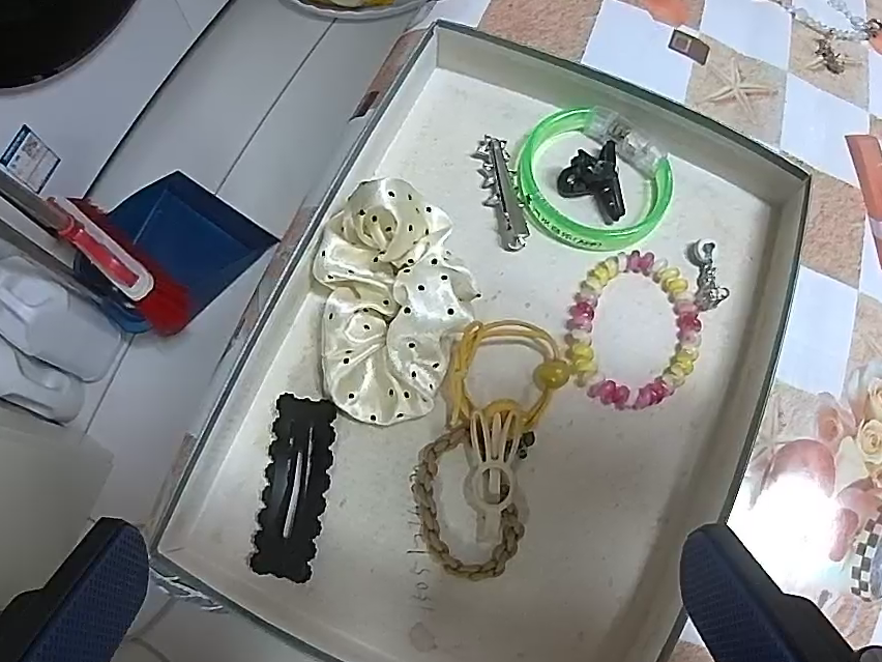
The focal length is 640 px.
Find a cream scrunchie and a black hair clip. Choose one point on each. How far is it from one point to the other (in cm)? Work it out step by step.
Cream scrunchie: pixel (389, 297), depth ≈ 26.8 cm
Black hair clip: pixel (293, 499), depth ≈ 27.0 cm
Offset in the image plane ≈ 9.7 cm
Depth offset = 27.0 - 26.8 = 0.2 cm
Distance = √(offset in the image plane² + depth offset²) = √(9.7² + 0.2²) = 9.7 cm
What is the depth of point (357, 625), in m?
0.258
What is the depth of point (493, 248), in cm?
29.8
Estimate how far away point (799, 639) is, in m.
0.068
